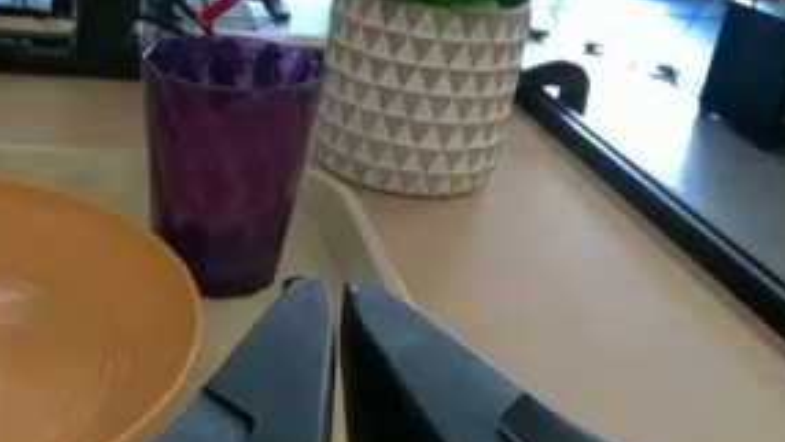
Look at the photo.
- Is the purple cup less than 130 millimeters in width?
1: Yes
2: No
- 1
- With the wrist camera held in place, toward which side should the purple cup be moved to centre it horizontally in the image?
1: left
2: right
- 2
